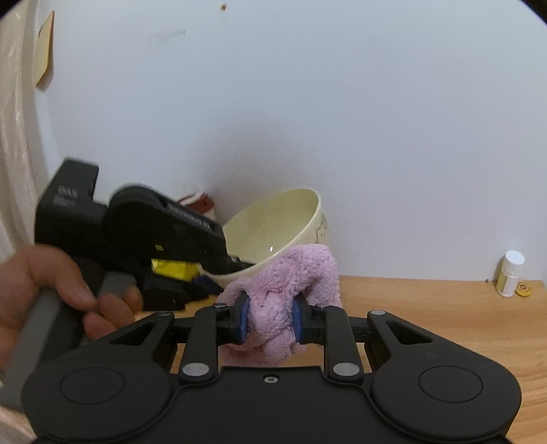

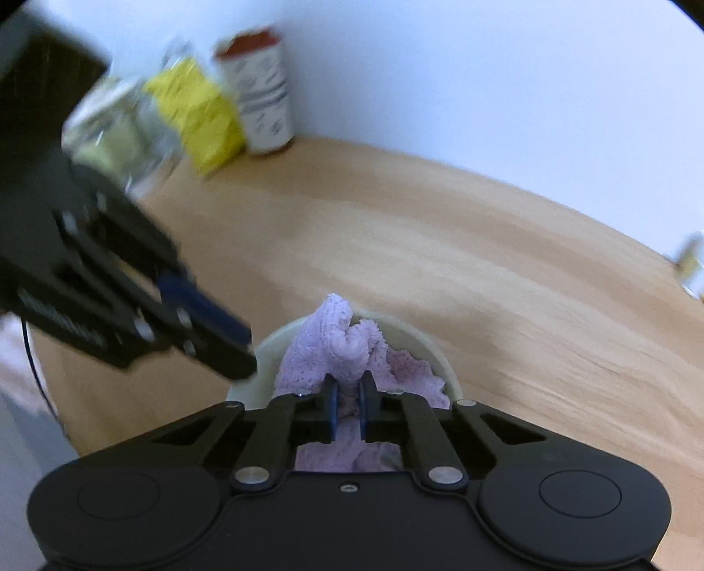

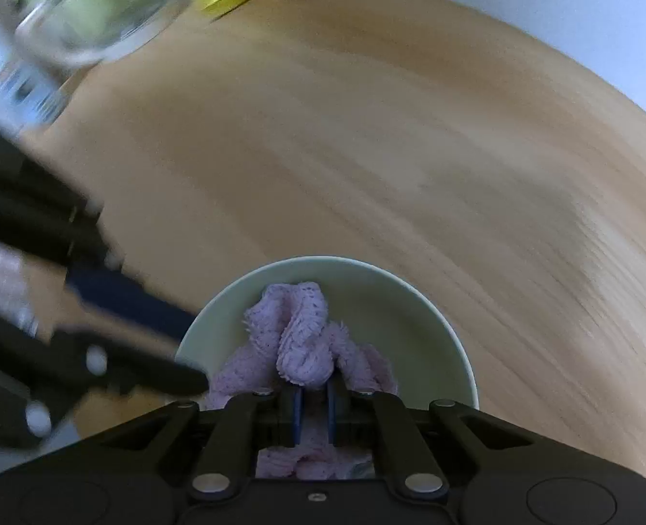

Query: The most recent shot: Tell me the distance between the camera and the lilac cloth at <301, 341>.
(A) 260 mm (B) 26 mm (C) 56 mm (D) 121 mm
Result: (D)
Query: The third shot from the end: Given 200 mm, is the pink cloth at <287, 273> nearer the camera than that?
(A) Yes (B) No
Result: (A)
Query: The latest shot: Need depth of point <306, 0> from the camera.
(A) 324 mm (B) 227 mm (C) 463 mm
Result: (A)
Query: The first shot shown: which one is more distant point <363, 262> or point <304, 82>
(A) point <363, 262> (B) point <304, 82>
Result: (A)
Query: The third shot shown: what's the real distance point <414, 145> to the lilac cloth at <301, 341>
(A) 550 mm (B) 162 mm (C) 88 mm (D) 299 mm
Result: (B)
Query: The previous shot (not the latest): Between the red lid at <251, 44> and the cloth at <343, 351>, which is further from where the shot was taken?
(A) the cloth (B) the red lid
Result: (B)
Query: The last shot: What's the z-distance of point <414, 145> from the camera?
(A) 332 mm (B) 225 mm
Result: (B)
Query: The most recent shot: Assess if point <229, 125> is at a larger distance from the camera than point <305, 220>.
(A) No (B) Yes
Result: (B)
